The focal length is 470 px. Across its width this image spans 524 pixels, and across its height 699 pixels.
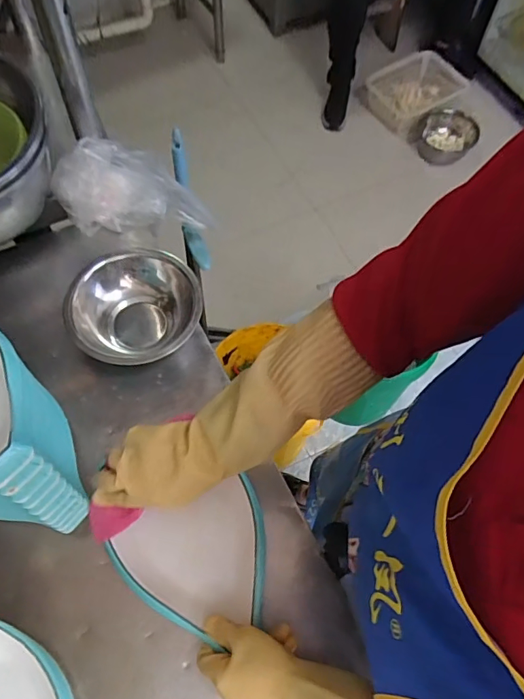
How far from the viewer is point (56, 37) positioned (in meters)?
0.64

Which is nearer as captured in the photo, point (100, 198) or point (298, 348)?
point (298, 348)

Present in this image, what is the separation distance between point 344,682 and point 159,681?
0.675 ft

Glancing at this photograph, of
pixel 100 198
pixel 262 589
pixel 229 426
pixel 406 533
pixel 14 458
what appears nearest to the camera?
pixel 406 533

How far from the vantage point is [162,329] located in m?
0.66

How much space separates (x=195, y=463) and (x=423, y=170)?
2.19 m

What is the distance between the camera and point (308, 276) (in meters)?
2.25

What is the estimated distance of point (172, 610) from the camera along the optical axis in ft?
1.41

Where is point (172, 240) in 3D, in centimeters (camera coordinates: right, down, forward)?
(-17.0, -17.7, 93.3)

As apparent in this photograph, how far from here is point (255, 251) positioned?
222.8 cm

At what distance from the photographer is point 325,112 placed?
2533 mm

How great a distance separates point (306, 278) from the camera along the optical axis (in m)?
2.25

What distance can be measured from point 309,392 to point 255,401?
4.8 centimetres

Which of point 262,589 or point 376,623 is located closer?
point 376,623

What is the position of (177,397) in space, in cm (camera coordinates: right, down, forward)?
(-11.4, 7.3, 61.5)

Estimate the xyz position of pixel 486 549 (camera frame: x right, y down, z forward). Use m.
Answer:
(0.091, 0.083, 0.179)

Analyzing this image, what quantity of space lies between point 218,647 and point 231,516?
0.14 meters

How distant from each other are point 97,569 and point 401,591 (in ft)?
1.18

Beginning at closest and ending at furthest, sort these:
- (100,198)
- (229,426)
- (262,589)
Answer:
1. (229,426)
2. (262,589)
3. (100,198)

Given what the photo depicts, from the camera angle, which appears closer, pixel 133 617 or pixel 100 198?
pixel 133 617

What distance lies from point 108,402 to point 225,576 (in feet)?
0.89

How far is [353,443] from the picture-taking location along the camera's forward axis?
656mm

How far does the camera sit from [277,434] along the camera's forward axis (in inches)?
16.63
